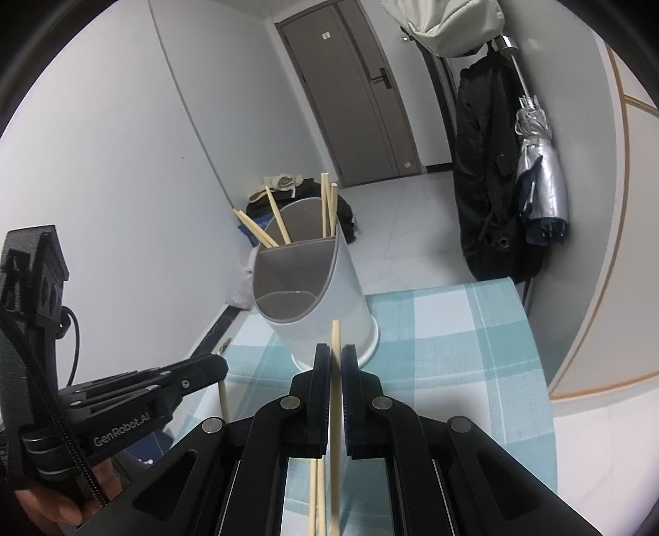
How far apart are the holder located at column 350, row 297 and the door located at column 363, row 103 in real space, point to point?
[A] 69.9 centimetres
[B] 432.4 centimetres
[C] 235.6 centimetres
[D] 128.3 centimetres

C

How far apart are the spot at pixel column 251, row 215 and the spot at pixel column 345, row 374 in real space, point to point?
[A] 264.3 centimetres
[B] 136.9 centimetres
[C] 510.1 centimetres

B

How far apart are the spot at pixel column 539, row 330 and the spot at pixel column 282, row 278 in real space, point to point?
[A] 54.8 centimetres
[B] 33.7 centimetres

A

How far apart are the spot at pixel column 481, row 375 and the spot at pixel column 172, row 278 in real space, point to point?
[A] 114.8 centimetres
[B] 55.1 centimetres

A

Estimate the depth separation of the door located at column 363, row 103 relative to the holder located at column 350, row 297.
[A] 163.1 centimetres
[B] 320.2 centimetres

A

